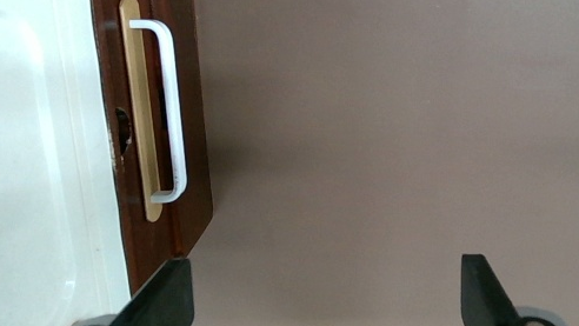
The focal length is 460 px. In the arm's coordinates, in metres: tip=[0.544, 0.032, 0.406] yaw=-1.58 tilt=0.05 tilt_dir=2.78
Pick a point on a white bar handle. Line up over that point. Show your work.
White bar handle: at (171, 108)
Going straight down, the gripper lands at: (350, 70)
Gap right in the image ≈ -0.158 m
Gap up in the image ≈ -0.009 m
Image right, in the arm's axes = (cos(yaw), sin(yaw)) = (cos(-1.58), sin(-1.58)) = (-0.009, -1.000)
Image up, in the arm's axes = (-sin(yaw), cos(yaw)) = (1.000, -0.009)
Move = gap right × image right + gap up × image up = -0.158 × (-0.009, -1.000) + (-0.009) × (1.000, -0.009) = (-0.008, 0.158) m
Goal = tip + move = (0.544, 0.032) + (-0.008, 0.158) = (0.536, 0.190) m
Length of the move = √((-0.008)² + 0.158²) = 0.158 m
Lined up to begin with (within 0.02 m)? 0.158 ≥ 0.02, so no
